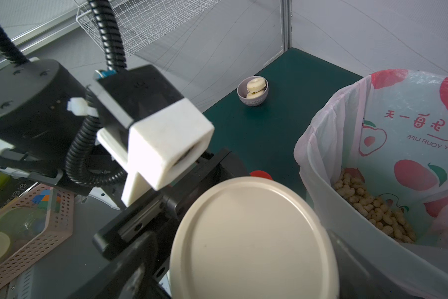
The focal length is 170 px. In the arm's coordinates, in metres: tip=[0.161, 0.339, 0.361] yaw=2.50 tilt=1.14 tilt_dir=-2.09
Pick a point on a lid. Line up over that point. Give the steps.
Lid: pixel (253, 247)
Spot straight below the gripper: (237, 241)
Offset right in the picture ≈ 0.011 m
Offset up in the picture ≈ -0.004 m
Picture right, in the arm's axes = (cos(yaw), sin(yaw)) = (cos(2.50), sin(2.50)) = (-0.801, 0.598)
Picture up, in the arm's axes = (-sin(yaw), cos(yaw)) = (-0.598, -0.801)
Move = offset right · picture right + offset up · picture up = 0.011 · (-0.801, 0.598) + (-0.004) · (-0.598, -0.801) = (-0.006, 0.010) m
Target = tip + move = (0.161, 0.339) + (-0.006, 0.010) = (0.155, 0.349) m
Length of the move = √((-0.006)² + 0.010²) = 0.012 m
Lined up before the move (within 0.02 m)? 0.012 < 0.02, so yes
